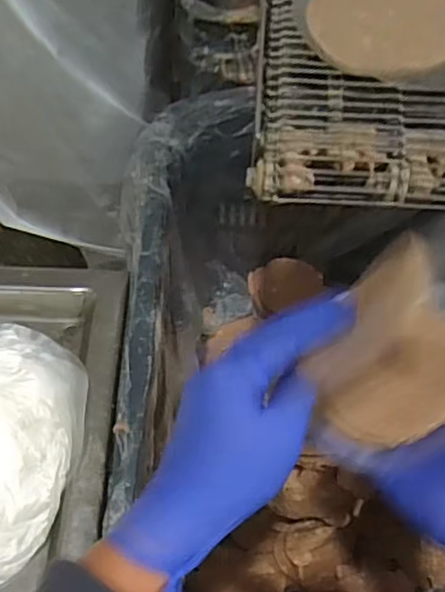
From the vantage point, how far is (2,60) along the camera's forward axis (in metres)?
0.79

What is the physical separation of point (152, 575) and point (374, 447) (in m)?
0.15

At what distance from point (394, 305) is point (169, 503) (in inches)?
7.38

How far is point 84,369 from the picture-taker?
48.4 centimetres

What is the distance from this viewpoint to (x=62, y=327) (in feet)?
1.77

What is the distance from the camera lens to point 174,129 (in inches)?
24.46

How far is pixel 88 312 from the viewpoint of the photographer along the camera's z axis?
0.53m

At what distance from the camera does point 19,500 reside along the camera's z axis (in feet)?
1.39

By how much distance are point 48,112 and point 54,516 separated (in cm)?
56.9

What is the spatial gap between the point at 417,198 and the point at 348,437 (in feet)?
0.44

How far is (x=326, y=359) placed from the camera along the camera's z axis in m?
0.38

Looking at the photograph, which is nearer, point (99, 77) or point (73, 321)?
point (73, 321)

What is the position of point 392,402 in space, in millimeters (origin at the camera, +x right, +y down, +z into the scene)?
(97, 63, 356)

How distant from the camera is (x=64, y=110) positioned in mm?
828

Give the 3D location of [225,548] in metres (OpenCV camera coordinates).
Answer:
(0.005, 0.262, 0.597)

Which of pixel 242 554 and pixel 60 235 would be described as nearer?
pixel 242 554

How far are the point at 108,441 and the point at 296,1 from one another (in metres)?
0.30

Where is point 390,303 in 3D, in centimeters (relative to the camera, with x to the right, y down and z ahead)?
(10.0, 0.9, 38.6)

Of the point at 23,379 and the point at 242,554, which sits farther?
the point at 242,554

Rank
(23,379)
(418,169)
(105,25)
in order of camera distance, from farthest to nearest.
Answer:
(105,25)
(23,379)
(418,169)

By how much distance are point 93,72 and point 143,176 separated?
259 millimetres

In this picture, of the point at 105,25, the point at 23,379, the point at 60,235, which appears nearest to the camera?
the point at 23,379

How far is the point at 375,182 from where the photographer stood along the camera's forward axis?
1.188 feet
